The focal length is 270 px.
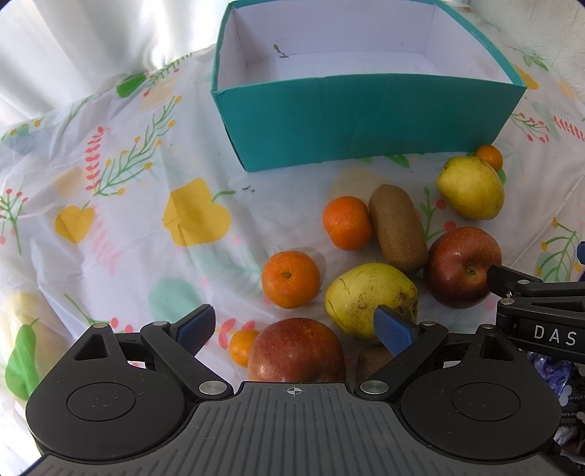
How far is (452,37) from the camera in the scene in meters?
0.23

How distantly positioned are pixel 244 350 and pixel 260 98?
0.604ft

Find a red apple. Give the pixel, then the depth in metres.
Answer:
(297, 350), 0.150 metres

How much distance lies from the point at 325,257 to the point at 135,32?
1.419ft

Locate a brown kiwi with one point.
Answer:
[373,361]

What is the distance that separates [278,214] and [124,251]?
171 mm

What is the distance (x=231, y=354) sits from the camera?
0.20m

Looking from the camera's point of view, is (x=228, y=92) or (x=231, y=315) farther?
(x=231, y=315)

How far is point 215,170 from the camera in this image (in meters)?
0.27

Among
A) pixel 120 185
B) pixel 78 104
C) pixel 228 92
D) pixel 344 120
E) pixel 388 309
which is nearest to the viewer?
pixel 388 309

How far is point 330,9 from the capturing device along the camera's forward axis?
256mm

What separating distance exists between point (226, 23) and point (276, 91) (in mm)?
158

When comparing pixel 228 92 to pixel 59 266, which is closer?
pixel 228 92

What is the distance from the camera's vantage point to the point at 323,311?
0.713ft

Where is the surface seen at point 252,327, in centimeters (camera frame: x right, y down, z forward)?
(-3.4, 7.1, 21.8)

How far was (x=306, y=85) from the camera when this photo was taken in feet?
0.55

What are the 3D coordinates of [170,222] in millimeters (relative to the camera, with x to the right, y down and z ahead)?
(-123, -20, 255)

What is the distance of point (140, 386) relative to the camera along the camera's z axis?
5.3cm

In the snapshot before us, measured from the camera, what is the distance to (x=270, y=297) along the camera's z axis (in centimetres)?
20.2
